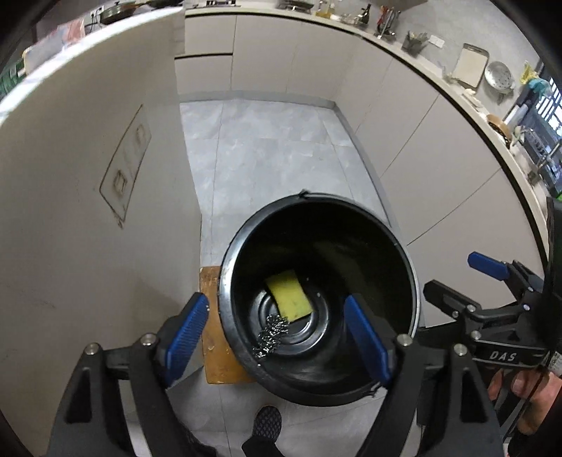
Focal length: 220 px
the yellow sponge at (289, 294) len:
98 mm.
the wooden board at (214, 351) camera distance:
371 mm.
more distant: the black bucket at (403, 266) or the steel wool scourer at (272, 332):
The steel wool scourer.
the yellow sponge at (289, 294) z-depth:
411 mm.
